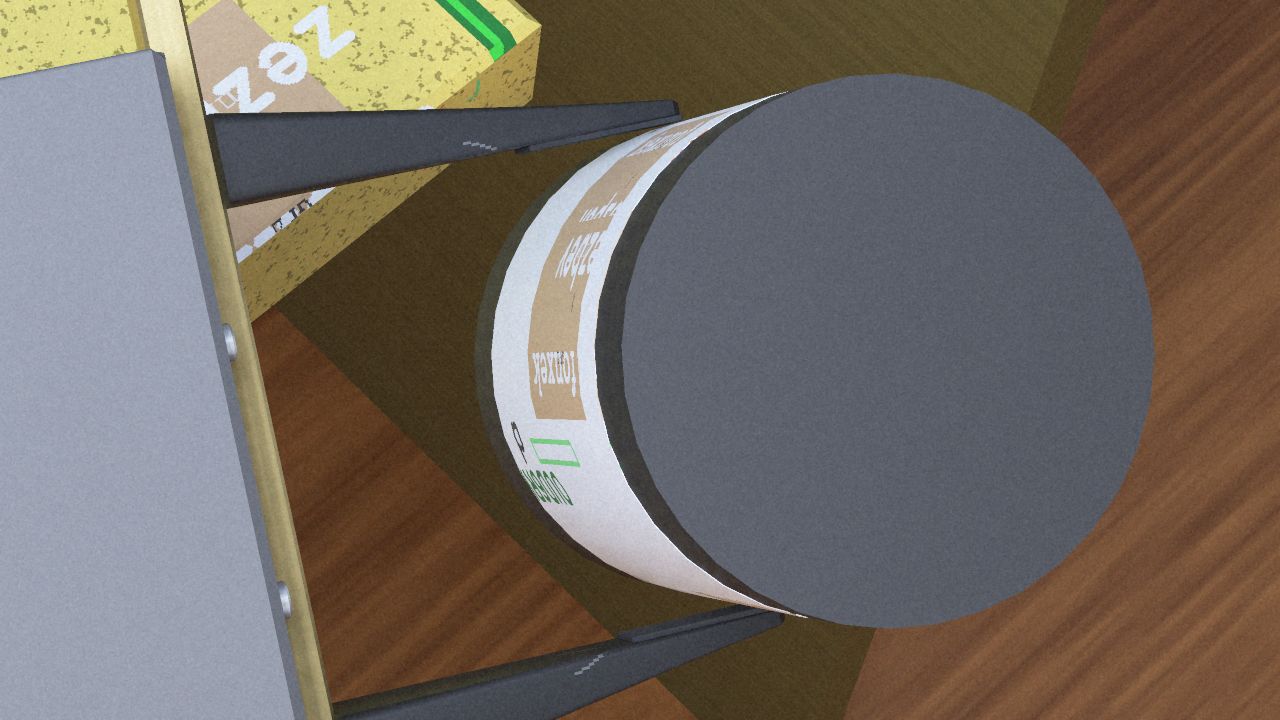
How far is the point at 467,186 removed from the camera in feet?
4.100

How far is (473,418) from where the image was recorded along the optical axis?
4.521 feet

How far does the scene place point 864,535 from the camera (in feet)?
1.530

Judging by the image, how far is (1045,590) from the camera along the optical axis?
1.436 meters

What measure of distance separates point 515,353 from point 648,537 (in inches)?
1.80

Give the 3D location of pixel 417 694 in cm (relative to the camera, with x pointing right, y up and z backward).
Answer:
(-3.0, -4.5, -51.8)

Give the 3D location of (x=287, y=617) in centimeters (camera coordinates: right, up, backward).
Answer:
(-4.5, -3.3, -49.9)

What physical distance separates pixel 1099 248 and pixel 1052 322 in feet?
0.036

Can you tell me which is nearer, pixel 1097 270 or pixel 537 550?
pixel 1097 270

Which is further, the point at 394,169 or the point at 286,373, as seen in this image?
the point at 286,373

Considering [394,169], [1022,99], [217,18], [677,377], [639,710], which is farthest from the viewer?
[639,710]

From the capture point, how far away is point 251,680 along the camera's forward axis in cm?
49.3

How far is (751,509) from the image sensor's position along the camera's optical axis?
46.3cm

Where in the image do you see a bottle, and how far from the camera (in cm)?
(822,353), 46.5 cm

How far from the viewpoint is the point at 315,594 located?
55.47 inches

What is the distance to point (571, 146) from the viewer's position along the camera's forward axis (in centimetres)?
117.1

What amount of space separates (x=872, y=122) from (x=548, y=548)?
944 millimetres

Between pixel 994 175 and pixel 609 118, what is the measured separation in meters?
0.072
